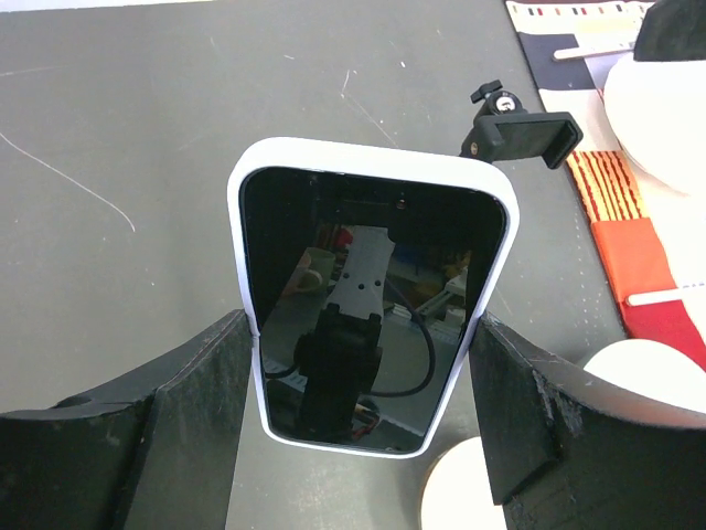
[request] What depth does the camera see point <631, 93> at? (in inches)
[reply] 21.0
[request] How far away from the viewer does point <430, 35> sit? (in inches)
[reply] 21.4
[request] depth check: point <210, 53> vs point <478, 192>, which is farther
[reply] point <210, 53>
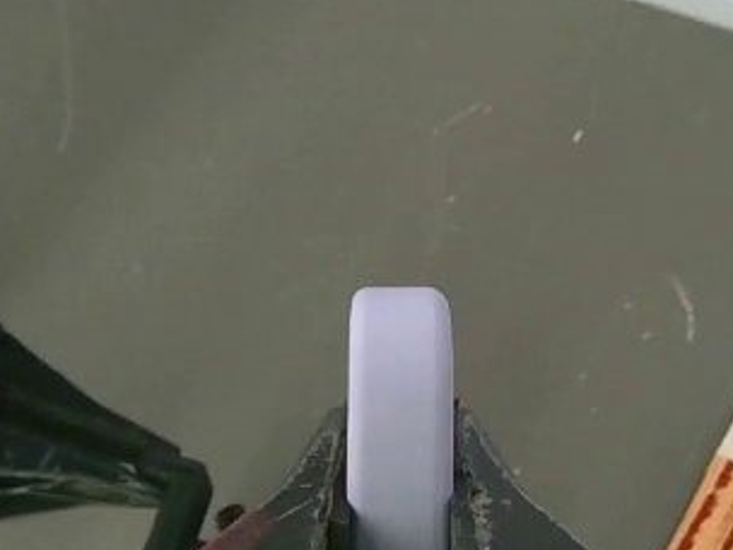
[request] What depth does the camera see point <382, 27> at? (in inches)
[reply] 26.5
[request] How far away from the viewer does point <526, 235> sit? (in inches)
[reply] 22.4
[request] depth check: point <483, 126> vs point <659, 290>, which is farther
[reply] point <483, 126>
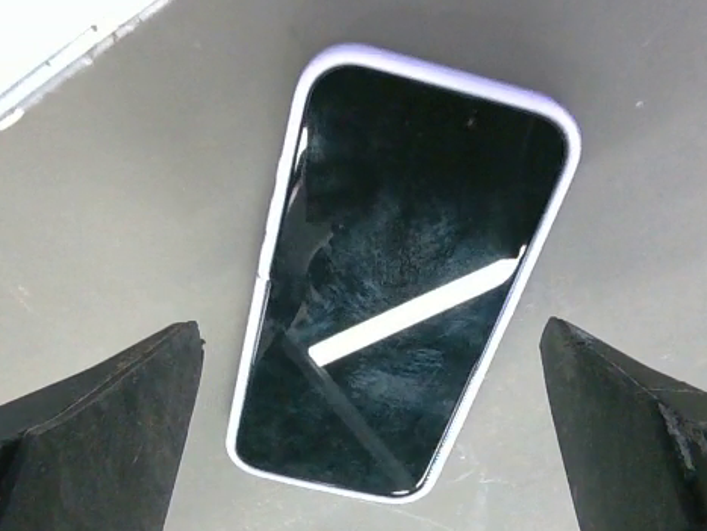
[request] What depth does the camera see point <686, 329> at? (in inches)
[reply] 7.5
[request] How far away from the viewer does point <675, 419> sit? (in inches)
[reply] 3.3
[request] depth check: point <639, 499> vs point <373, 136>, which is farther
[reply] point <373, 136>
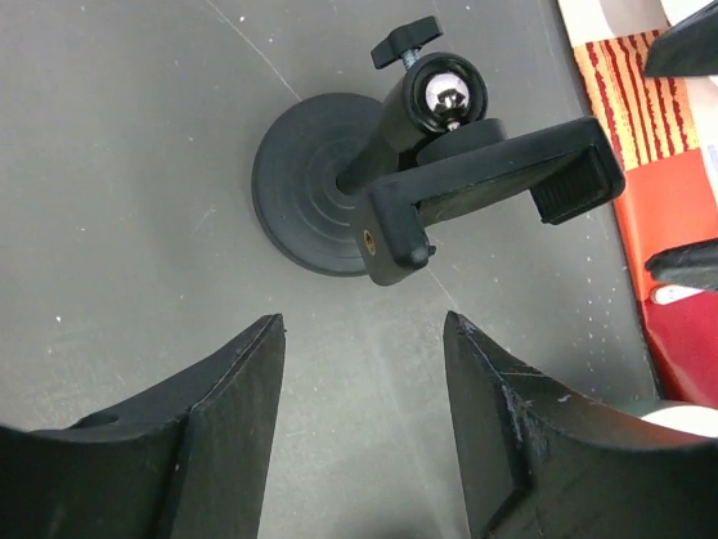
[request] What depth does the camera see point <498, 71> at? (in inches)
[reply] 13.3
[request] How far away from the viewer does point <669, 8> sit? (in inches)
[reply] 12.5
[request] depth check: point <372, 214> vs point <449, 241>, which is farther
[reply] point <449, 241>
